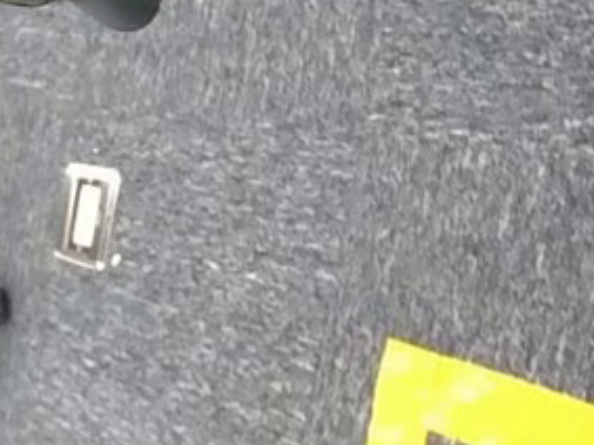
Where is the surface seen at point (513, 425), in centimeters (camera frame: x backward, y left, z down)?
(-64.9, -15.5, 14.6)

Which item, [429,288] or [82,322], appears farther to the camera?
[82,322]

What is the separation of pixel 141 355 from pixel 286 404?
195 millimetres

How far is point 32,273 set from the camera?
1.05 meters

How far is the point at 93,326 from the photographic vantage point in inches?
38.05

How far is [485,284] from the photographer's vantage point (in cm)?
67.8

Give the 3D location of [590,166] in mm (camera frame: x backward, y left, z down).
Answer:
(-636, -203, -38)

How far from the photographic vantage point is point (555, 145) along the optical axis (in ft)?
2.15

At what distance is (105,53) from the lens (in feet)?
3.30

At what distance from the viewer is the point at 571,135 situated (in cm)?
64.8

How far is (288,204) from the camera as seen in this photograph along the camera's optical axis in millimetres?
814

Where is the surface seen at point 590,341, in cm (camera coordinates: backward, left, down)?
(-61.9, -19.9, 8.1)

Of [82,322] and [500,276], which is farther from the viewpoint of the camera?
[82,322]

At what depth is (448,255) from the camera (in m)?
0.70

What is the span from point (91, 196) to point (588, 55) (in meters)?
0.56

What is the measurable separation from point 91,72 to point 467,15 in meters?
0.47

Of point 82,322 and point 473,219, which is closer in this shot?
point 473,219

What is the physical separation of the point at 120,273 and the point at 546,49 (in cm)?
49.4

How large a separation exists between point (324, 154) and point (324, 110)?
0.129 feet

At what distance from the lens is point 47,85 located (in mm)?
1072

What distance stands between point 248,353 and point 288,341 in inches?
1.95
